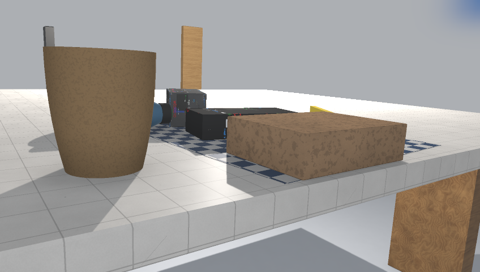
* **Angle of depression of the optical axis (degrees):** 10
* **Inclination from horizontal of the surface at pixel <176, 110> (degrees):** 90
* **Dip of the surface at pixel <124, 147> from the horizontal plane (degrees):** 80
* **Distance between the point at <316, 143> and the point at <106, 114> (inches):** 6.7
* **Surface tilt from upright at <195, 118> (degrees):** 0
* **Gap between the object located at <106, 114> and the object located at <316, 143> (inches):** 3.4
